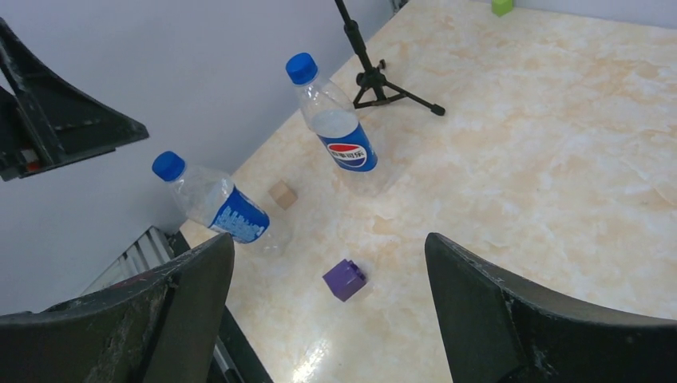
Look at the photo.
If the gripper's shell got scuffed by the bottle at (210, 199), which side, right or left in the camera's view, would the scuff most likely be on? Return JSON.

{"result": "left"}

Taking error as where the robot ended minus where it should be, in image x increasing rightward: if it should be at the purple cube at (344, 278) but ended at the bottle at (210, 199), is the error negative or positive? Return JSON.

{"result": "negative"}

